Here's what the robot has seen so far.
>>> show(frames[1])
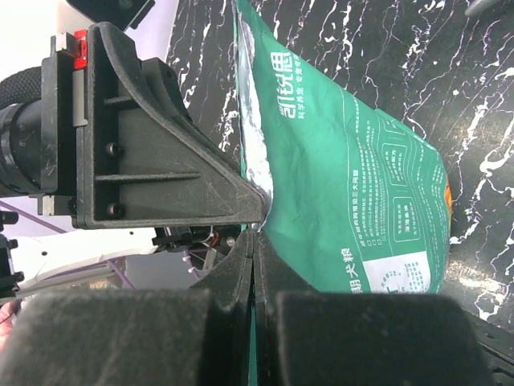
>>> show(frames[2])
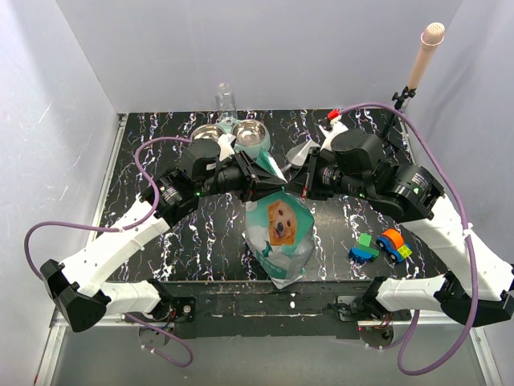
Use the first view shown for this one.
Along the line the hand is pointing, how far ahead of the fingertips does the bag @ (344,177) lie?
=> 5.2 cm.
